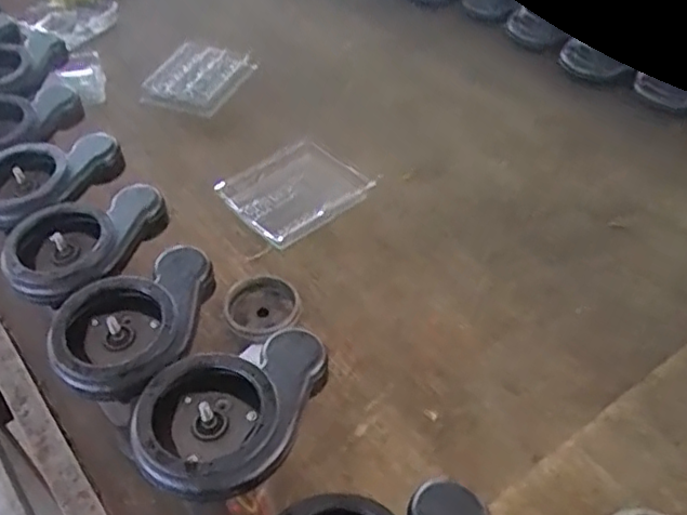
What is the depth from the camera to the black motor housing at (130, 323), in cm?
59.8
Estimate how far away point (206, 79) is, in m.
1.161
